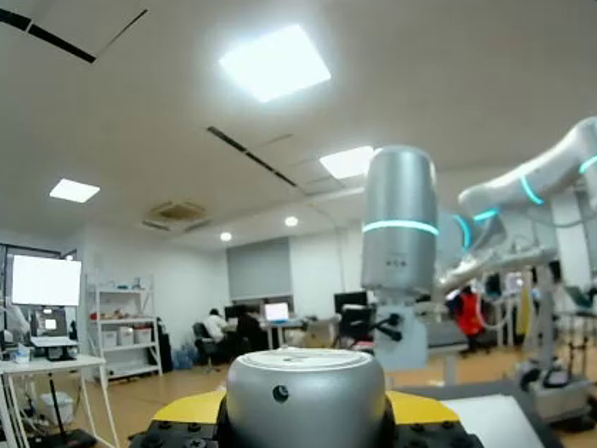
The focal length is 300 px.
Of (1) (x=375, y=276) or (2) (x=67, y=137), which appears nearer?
(1) (x=375, y=276)

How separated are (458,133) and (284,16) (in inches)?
87.80

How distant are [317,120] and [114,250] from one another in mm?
4041

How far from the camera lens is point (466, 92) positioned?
2.198 m

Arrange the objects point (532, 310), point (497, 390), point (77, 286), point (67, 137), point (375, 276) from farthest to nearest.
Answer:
point (67, 137) > point (77, 286) > point (532, 310) > point (497, 390) > point (375, 276)

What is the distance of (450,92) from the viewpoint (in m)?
2.229

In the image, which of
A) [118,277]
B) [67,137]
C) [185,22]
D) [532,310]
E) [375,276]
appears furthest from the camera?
[118,277]

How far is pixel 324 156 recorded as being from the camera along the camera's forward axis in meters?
3.338

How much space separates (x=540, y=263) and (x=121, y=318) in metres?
5.283

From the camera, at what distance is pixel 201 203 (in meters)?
4.255

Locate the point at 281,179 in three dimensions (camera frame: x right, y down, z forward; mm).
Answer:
(-217, -573, 3814)

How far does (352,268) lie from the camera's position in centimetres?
523.1

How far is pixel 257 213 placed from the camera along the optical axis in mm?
4714

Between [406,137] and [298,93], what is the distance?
1339 mm

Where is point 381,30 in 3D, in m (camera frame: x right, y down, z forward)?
(0.522, -1.313, 1.668)

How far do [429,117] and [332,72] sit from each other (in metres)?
1.151

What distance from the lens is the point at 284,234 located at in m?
5.736

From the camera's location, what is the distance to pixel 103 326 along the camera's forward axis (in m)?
3.896

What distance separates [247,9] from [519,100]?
247.4cm

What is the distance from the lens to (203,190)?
385.5 centimetres

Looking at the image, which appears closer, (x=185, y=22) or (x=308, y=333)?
(x=185, y=22)

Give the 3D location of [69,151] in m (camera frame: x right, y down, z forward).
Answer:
(-2.329, -0.825, 2.373)

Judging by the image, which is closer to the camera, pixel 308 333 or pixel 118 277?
pixel 308 333
